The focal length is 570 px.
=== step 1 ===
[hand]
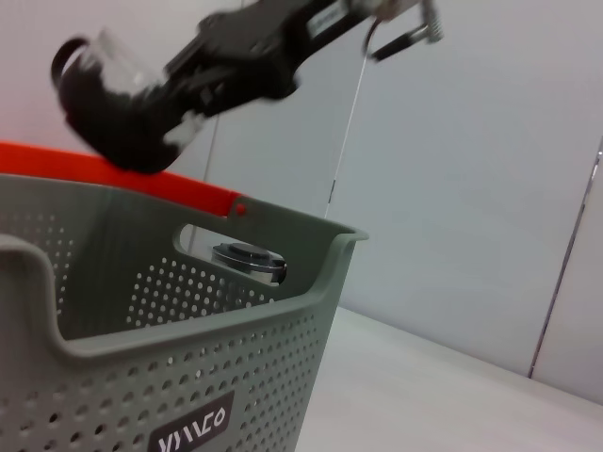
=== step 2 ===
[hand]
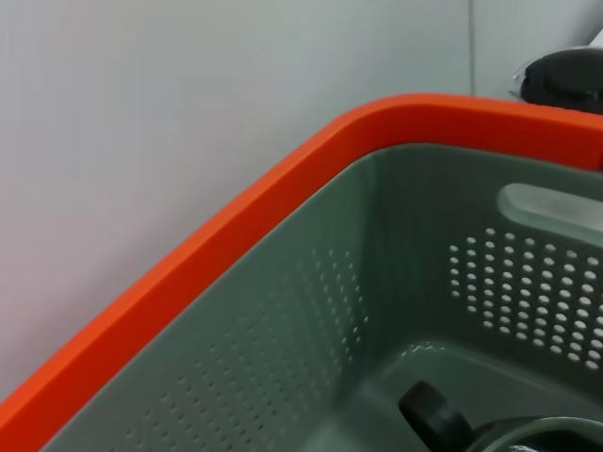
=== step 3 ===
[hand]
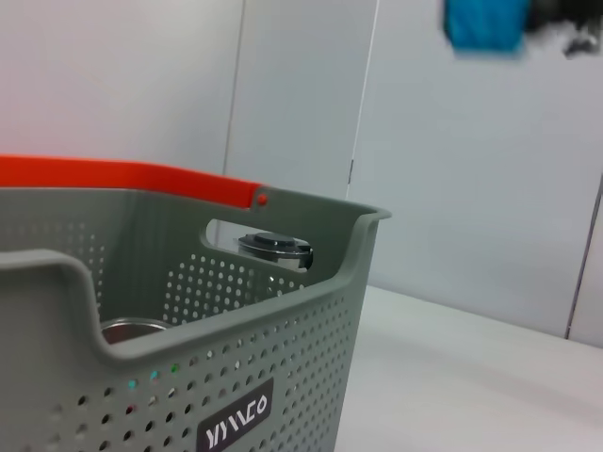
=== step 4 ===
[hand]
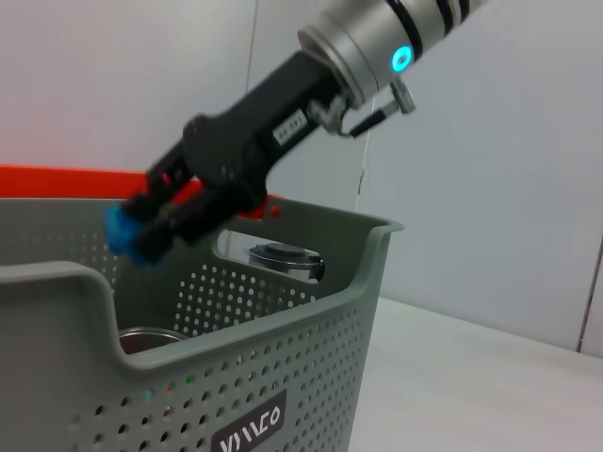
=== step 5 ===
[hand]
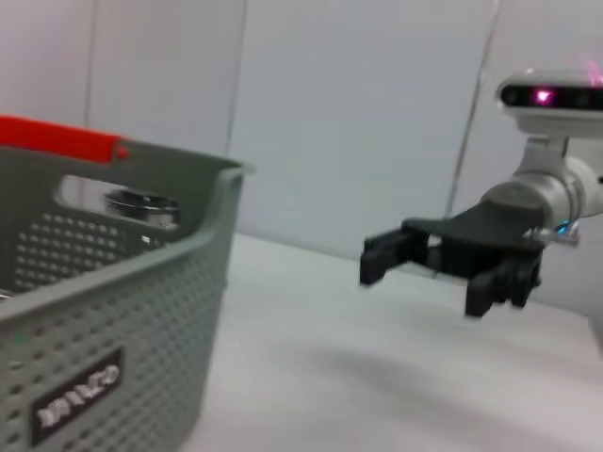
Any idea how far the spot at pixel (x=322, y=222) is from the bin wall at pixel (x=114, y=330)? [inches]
27.8
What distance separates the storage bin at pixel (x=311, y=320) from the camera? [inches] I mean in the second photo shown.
12.6
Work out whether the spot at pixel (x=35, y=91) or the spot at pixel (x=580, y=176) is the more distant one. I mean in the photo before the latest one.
spot at pixel (x=580, y=176)
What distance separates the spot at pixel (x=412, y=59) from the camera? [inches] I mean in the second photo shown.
14.7
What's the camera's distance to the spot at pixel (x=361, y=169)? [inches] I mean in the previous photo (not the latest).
39.7
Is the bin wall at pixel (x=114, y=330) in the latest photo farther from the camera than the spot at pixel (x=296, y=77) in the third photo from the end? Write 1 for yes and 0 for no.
0
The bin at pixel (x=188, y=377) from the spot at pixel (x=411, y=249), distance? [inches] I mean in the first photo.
29.4
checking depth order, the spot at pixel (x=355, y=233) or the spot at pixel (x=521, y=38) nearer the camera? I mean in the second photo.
spot at pixel (x=355, y=233)
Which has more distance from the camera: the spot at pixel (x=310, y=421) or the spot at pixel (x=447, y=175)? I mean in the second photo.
spot at pixel (x=310, y=421)
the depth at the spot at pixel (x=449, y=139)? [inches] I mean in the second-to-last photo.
36.5
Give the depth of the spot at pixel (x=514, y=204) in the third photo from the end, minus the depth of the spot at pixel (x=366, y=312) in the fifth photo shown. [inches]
6.6
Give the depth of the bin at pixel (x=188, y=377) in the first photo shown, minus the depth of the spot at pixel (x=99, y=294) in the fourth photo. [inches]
2.8
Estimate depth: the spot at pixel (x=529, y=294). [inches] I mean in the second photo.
12.6
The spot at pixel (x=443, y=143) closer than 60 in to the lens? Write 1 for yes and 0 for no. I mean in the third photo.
1
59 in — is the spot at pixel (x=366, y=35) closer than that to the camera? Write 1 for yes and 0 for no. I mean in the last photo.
1
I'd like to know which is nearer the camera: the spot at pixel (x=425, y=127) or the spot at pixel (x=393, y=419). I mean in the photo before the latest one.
spot at pixel (x=393, y=419)
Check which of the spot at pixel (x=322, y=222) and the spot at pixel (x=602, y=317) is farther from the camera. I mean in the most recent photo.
spot at pixel (x=322, y=222)
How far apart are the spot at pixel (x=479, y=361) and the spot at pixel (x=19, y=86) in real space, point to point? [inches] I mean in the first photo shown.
28.5
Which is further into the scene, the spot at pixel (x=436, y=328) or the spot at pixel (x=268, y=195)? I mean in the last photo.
spot at pixel (x=268, y=195)
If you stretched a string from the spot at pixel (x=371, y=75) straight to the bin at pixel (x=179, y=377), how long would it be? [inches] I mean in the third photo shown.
33.1
